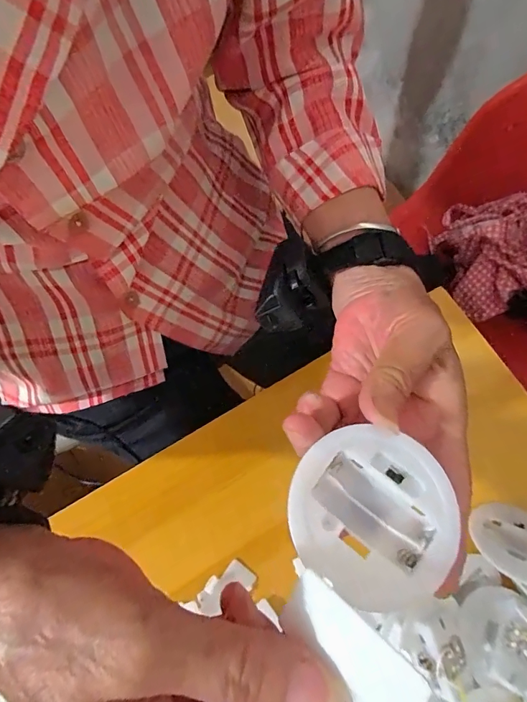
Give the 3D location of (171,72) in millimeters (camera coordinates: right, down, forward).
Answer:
(-42, -126, 182)

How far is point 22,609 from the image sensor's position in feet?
0.398

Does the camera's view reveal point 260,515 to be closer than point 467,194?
Yes

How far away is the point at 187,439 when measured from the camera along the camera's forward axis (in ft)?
1.212

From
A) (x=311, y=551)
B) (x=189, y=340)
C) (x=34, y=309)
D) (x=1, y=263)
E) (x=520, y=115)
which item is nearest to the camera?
(x=311, y=551)

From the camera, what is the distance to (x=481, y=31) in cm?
64.7

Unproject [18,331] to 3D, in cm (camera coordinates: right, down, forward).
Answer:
(-18.7, -1.4, 30.6)

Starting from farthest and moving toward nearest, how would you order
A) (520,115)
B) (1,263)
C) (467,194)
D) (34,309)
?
(467,194) → (520,115) → (34,309) → (1,263)

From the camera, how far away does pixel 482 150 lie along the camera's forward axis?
59.0 cm

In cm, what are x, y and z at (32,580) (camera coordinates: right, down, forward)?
(-7.3, 7.3, 12.8)

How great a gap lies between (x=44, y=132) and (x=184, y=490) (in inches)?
10.80

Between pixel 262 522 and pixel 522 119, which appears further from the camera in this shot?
pixel 522 119

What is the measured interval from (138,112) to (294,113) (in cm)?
13.1

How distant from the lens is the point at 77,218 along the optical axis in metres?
0.231

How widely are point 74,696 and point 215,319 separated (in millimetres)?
296

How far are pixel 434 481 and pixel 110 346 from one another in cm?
26.1

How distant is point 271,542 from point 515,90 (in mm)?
623

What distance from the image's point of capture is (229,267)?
0.368 metres

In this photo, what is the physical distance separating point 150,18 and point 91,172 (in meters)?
0.068

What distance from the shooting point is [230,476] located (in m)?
0.352

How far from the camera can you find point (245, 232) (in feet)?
1.236

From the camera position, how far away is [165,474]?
1.134 feet

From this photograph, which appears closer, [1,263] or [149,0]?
[149,0]
